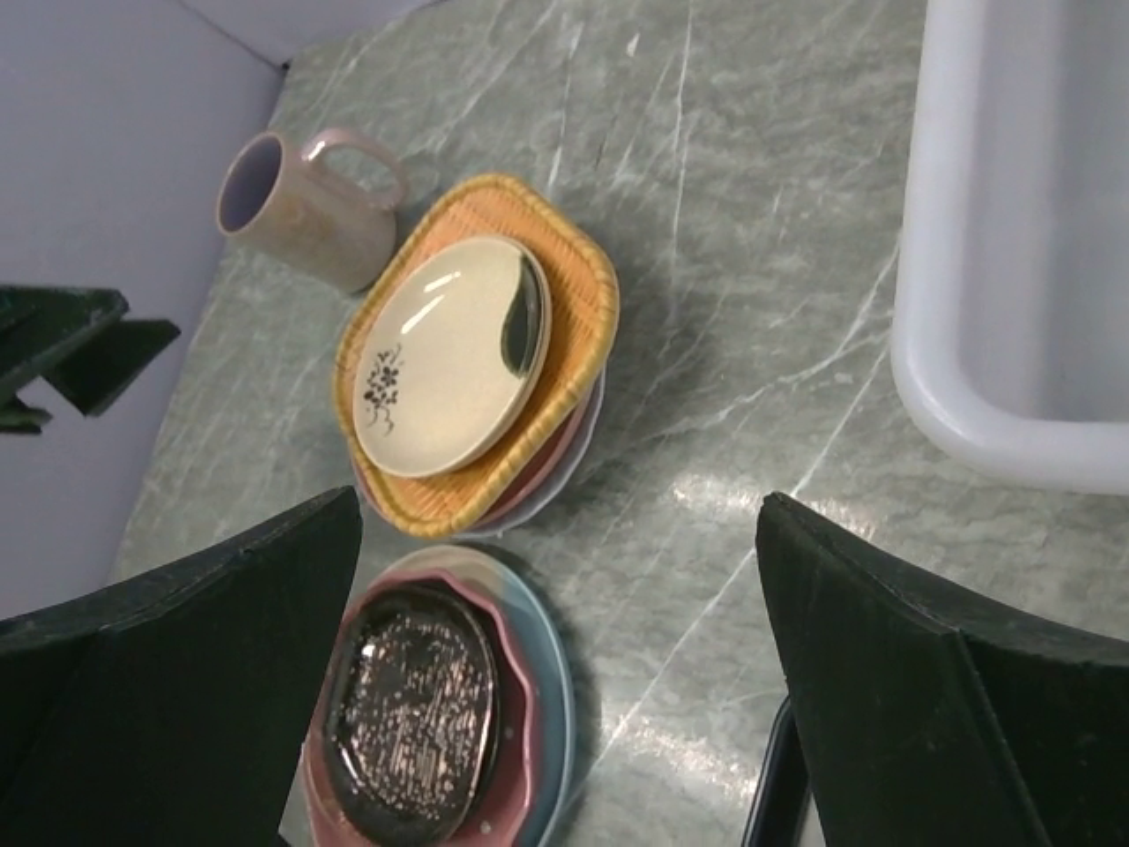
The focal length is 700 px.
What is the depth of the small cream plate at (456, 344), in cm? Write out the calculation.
Actual size ≈ 15.1 cm
Edge pixels: (394, 473), (511, 240)
Size in the image = √((511 - 394)² + (473 - 240)²) = 261 px
Depth = focal length · actual size / size in the image = 700 · 15.1 / 261 = 40.5 cm
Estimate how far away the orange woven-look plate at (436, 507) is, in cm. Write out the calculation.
Actual size ≈ 19.8 cm
Edge pixels: (362, 477), (572, 225)
Size in the image = √((572 - 362)² + (477 - 225)²) = 328 px
Depth = focal length · actual size / size in the image = 700 · 19.8 / 328 = 42.3 cm
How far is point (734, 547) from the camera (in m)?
0.36
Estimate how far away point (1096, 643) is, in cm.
7.1
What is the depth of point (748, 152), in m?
0.42
